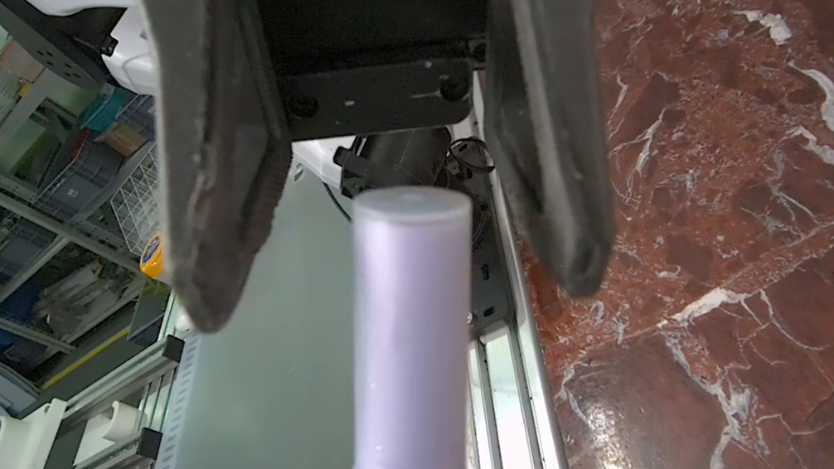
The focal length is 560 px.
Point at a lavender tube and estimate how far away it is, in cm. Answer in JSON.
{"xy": [409, 221], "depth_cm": 7.1}
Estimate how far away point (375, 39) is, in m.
0.141
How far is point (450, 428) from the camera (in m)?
0.076
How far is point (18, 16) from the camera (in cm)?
35.0
